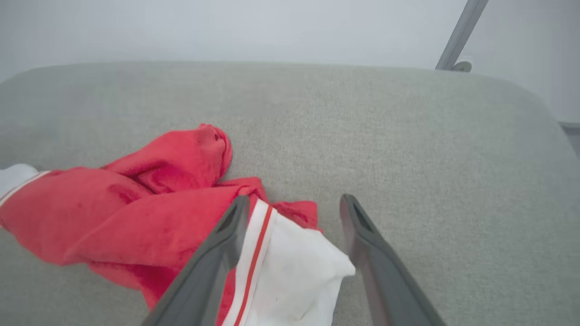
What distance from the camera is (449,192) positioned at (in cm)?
23.4

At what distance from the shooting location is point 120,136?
30.5 cm

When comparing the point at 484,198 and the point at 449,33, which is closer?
the point at 484,198

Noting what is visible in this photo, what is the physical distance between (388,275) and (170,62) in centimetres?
48.7

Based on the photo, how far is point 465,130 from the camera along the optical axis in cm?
28.2

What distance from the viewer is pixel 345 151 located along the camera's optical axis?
10.55 inches

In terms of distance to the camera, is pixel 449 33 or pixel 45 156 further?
pixel 449 33

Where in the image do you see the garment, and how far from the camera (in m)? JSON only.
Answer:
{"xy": [290, 271], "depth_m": 0.160}

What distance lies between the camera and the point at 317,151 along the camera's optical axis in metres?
0.270

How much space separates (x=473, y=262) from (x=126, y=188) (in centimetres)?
31.4

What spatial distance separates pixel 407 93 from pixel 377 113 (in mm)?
71

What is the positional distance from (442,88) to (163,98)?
1.387 feet

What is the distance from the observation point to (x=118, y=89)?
1.224 feet

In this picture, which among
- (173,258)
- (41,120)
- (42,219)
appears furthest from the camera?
(41,120)

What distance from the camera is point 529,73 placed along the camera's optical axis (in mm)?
551

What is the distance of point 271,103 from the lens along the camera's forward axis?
32.2cm

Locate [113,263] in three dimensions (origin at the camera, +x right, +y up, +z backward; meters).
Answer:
(-0.146, -0.084, -0.184)

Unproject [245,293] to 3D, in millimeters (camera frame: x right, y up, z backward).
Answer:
(-32, -95, -163)
